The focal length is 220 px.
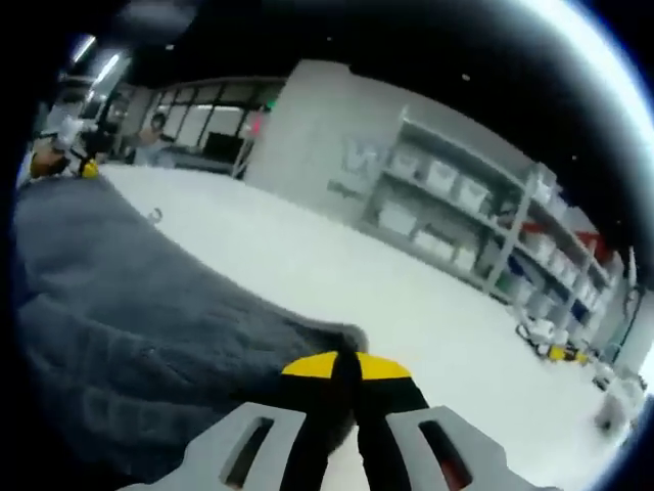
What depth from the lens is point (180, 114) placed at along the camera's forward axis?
2.981 m

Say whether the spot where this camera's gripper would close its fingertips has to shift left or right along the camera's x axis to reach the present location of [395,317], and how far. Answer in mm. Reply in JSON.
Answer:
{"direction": "right", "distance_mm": 68}

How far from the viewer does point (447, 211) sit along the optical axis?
7.730 ft

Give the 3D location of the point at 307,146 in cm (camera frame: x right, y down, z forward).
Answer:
(-43.1, -136.6, 250.4)

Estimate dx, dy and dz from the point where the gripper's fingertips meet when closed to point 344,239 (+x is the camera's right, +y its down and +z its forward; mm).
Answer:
(0, -97, 505)

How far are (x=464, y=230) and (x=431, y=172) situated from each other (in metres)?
1.034

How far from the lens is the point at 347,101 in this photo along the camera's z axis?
2317 millimetres

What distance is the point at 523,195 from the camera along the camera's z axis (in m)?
1.549

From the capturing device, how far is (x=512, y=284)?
1.966 meters

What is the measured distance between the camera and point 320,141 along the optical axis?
2.478 metres

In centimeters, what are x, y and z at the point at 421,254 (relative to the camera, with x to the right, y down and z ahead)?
(83.7, 0.0, 215.5)

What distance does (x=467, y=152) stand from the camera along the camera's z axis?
5.408 ft

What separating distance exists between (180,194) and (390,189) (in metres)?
2.333

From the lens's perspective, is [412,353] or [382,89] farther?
[382,89]

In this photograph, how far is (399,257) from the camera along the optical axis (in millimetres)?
715

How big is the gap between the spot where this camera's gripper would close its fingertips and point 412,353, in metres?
0.137

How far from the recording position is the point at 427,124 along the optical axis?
2217mm

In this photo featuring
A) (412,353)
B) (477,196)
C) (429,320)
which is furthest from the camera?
(477,196)

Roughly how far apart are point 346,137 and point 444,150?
46.65 inches

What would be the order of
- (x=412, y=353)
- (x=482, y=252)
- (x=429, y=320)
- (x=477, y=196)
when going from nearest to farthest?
1. (x=412, y=353)
2. (x=429, y=320)
3. (x=477, y=196)
4. (x=482, y=252)

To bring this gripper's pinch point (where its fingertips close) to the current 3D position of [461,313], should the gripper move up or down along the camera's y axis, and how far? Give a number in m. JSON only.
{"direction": "down", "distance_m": 0.078}

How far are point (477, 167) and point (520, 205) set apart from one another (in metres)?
0.615

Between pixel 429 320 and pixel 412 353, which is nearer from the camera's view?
pixel 412 353

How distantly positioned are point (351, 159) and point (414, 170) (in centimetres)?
88.0

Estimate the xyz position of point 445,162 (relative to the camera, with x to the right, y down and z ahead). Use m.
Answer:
(1.236, -1.095, 2.208)

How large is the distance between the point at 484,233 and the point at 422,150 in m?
1.267

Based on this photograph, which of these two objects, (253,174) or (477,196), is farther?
(253,174)
